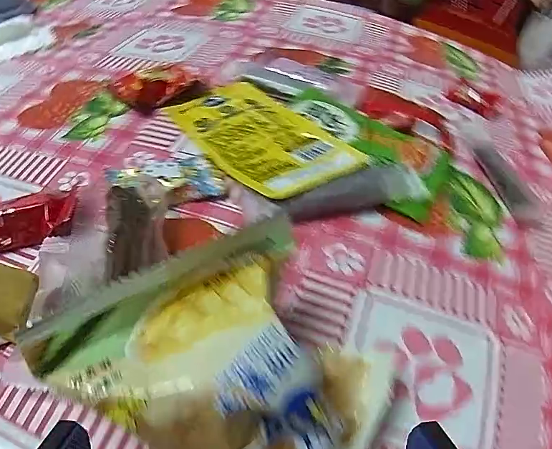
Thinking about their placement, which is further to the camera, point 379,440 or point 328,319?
point 328,319

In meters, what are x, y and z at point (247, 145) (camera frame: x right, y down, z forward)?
(-0.016, -0.047, 0.257)

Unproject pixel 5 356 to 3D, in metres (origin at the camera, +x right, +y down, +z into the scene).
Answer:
(-0.114, 0.052, 0.155)

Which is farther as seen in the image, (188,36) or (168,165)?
(188,36)

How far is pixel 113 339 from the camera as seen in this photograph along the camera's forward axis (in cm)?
12.4

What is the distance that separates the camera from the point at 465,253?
0.23m

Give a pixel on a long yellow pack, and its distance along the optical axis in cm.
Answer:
[264,144], 25.9 cm

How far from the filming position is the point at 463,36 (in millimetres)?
1156

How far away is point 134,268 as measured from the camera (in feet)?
0.55

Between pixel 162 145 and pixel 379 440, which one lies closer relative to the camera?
pixel 379 440

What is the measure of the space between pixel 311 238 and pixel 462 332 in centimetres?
8.6

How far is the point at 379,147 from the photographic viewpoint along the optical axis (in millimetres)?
261

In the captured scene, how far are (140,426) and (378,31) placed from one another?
456 millimetres

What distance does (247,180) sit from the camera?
231mm

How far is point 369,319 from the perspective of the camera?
0.621 feet

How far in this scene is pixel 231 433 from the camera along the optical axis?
11.1 centimetres

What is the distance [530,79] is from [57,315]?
19.78 inches

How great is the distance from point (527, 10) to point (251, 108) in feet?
4.28
